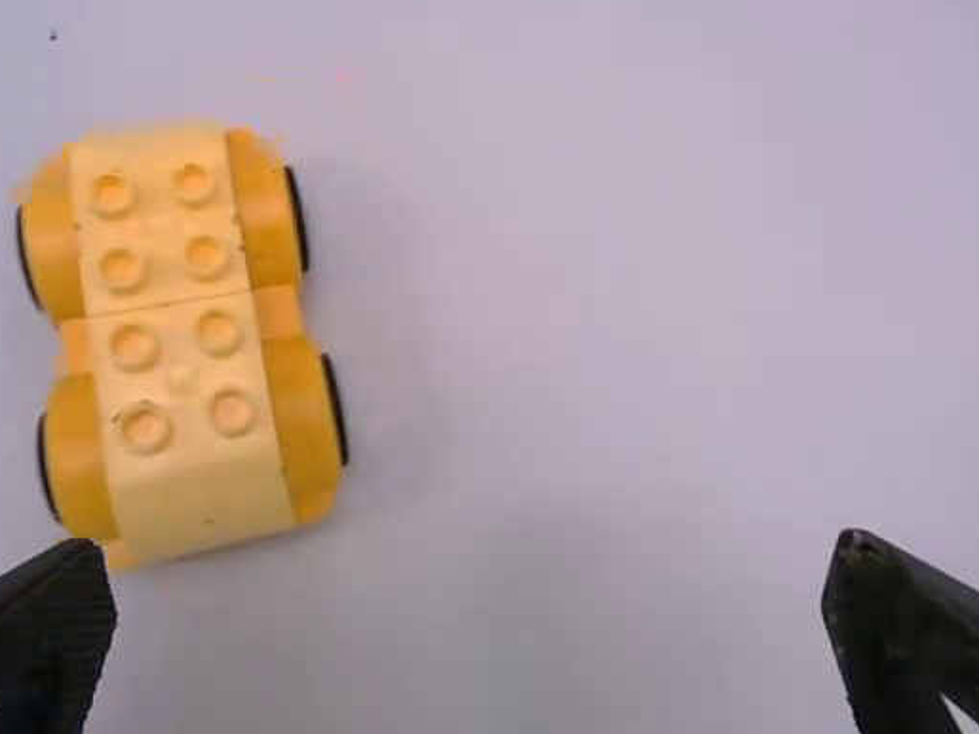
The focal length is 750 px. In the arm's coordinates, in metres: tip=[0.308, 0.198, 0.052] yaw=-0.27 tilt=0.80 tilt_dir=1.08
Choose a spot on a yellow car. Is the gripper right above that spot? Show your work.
Yellow car: at (185, 343)
Spot straight below the gripper: (386, 566)
Offset right in the image ≈ -0.045 m
Offset up in the image ≈ 0.042 m
Image right, in the arm's axes = (cos(yaw), sin(yaw)) = (cos(-0.27), sin(-0.27)) = (0.964, -0.267)
Image up, in the arm's axes = (-sin(yaw), cos(yaw)) = (0.267, 0.964)
Move = offset right · image right + offset up · image up = -0.045 · (0.964, -0.267) + 0.042 · (0.267, 0.964) = (-0.032, 0.053) m
Goal = tip + move = (0.308, 0.198) + (-0.032, 0.053) = (0.276, 0.251) m
Length of the move = √((-0.032)² + 0.053²) = 0.062 m
Lined up (within 0.02 m)? 0.062 ≥ 0.02, so no
